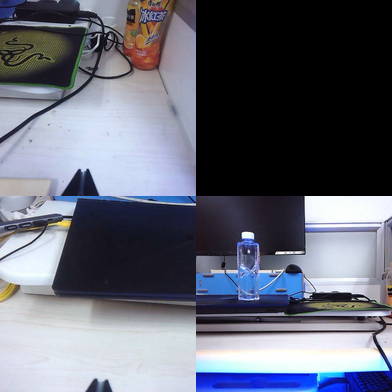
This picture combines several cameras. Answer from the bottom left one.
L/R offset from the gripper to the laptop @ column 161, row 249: 2.2 inches right.
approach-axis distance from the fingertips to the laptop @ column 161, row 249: 8.7 inches.
